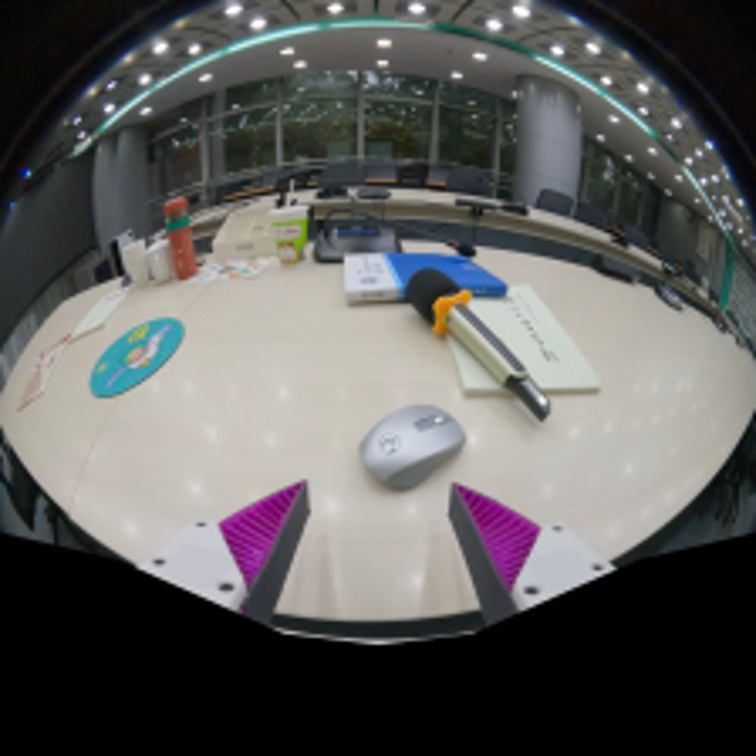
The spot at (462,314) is 2.1 inches above the table.
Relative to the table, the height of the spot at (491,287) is 1.2 inches.
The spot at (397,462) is 1.1 inches above the table.
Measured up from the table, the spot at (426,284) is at 2.6 inches.
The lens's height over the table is 9.0 inches.
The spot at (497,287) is 1.2 inches above the table.
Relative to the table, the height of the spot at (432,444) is 1.1 inches.
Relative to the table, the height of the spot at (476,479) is 0.0 inches.
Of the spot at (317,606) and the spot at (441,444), the spot at (317,606) is lower.
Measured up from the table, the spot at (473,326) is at 1.9 inches.
